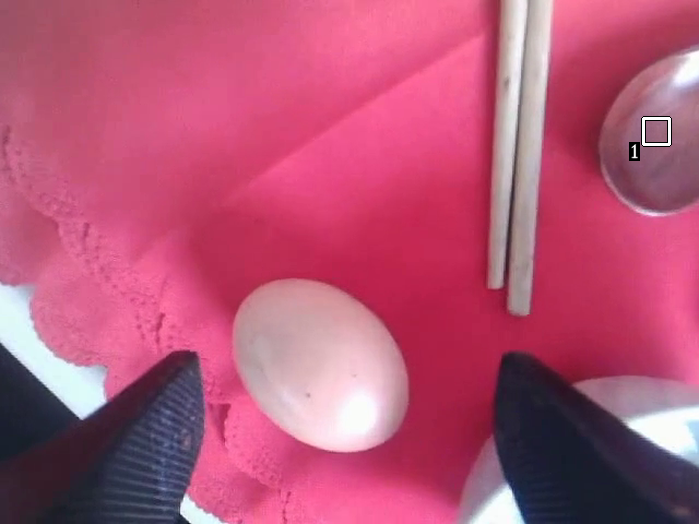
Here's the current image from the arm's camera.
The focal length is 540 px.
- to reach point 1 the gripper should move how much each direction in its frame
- right 83 mm, up 50 mm, forward 47 mm
